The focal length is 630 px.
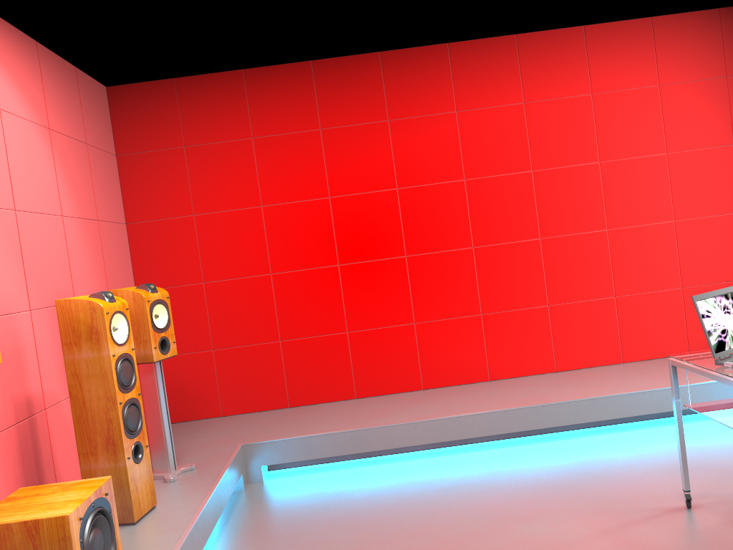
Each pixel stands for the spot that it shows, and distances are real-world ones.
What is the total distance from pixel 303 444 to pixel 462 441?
1028 millimetres

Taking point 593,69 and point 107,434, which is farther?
point 593,69

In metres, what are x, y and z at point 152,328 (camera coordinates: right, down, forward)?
(-1.13, 0.28, 3.35)

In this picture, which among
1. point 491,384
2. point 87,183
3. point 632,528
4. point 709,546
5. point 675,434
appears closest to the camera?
point 709,546

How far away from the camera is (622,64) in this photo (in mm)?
4641

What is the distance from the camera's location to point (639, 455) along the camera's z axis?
139 inches

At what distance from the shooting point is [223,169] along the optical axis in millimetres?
4627

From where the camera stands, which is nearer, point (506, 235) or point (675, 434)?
point (675, 434)

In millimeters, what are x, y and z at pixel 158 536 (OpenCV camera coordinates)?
(-875, 1101, 2672)

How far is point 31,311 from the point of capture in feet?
10.4

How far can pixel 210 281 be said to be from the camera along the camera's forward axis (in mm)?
4655

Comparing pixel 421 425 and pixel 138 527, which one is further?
pixel 421 425

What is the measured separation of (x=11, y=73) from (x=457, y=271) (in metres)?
3.04

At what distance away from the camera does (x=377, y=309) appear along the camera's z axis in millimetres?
4681

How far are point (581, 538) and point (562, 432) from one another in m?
1.46

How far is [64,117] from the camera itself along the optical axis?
3836mm

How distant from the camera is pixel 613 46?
15.2 feet

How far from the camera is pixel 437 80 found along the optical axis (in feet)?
15.2

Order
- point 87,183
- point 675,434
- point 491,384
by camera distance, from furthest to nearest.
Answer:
1. point 491,384
2. point 87,183
3. point 675,434

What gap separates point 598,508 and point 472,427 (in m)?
1.06

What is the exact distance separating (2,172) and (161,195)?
159 centimetres

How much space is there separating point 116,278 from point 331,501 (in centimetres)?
212

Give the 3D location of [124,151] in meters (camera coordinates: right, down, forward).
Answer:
(-1.76, -0.90, 4.61)
